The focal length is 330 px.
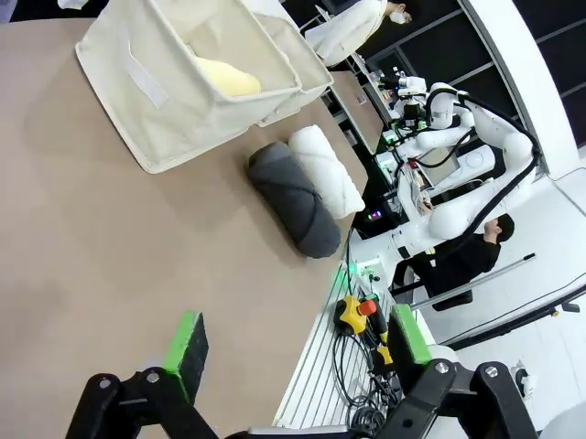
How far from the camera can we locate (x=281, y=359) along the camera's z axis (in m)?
0.42

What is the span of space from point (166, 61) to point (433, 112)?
108.1cm

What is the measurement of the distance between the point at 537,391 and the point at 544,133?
3143 millimetres

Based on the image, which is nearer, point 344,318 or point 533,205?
point 344,318

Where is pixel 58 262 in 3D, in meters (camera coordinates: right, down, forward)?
(-0.203, 0.032, 0.237)

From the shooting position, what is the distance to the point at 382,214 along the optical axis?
2765 millimetres

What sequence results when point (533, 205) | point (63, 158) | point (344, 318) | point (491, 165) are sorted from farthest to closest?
point (491, 165)
point (533, 205)
point (344, 318)
point (63, 158)

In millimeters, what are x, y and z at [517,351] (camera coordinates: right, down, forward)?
(1683, 948, 1962)

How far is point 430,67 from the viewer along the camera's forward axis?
144.16 inches

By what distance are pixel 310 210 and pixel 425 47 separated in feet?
13.46

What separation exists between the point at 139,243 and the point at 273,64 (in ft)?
1.26

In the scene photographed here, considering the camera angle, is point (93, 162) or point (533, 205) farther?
point (533, 205)

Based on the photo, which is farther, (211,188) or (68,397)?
(211,188)

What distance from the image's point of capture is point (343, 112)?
1913 mm

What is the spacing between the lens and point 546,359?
5.596 ft

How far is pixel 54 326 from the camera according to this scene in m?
0.21

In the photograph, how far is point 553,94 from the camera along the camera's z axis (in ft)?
9.60

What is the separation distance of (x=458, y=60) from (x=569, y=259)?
2.71 m

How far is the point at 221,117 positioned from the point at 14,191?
22.6cm

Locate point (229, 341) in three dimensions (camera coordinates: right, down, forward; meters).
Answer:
(-0.073, 0.133, 0.361)

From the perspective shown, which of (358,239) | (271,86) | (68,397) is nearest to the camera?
(68,397)

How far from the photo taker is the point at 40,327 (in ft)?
0.66

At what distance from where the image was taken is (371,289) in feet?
3.44
